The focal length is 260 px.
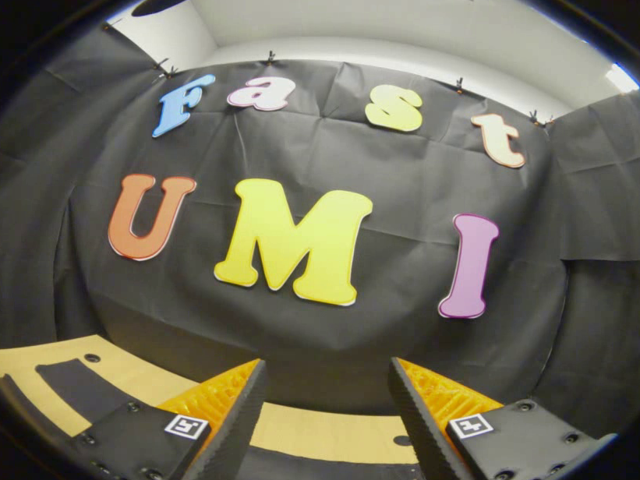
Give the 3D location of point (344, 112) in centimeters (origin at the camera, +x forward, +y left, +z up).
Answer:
(77.3, -7.9, 50.3)

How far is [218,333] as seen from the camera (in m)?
0.62

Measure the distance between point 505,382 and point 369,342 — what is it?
1.805 ft

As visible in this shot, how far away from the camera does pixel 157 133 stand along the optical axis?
0.74 metres

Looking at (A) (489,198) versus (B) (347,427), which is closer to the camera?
(B) (347,427)

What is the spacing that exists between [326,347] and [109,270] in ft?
2.37

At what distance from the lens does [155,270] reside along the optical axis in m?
0.60

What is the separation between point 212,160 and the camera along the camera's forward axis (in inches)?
28.47

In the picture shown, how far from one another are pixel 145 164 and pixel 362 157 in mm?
761

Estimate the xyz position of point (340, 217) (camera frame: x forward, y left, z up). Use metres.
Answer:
(0.690, -0.055, 0.070)

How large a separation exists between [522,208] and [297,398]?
102.8cm

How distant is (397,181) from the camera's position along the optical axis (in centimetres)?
71.7

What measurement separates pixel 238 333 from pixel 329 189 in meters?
0.52

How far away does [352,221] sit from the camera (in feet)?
2.25

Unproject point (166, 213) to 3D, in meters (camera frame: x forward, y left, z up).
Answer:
(0.650, 0.454, 0.097)

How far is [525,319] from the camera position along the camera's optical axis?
601 mm

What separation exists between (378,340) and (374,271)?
0.685ft

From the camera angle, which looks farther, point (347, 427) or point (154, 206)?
point (154, 206)

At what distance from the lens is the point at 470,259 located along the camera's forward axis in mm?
654

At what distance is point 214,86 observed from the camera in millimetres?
789
